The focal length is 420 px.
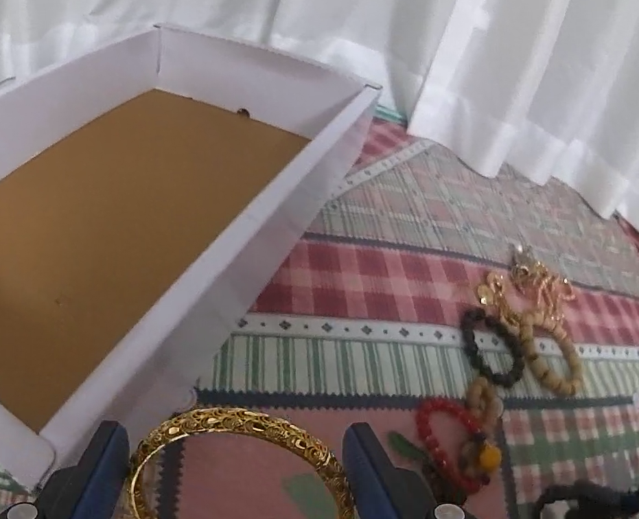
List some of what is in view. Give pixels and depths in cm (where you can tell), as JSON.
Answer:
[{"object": "white box", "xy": [257, 224], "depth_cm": 24.1}, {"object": "gold filigree bangle", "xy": [240, 492]}]

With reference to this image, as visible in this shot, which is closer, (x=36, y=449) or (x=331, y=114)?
(x=36, y=449)

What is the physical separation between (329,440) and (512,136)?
1.623 feet

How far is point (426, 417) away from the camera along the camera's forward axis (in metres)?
0.289

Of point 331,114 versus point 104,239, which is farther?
point 331,114

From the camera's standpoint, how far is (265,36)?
551 millimetres

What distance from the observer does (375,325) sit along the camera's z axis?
342 millimetres

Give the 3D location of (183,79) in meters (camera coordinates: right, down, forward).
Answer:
(-0.172, -0.252, 0.524)

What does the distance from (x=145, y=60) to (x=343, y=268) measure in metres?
0.385

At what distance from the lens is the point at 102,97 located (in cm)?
45.0

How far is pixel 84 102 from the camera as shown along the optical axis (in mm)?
424

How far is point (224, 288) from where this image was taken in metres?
0.228

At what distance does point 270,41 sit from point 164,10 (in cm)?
15.7

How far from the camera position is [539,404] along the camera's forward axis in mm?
333

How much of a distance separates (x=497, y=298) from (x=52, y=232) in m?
0.430

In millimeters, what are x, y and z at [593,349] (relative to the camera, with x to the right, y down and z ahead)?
(321, 86, 407)

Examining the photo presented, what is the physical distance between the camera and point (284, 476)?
0.238 meters
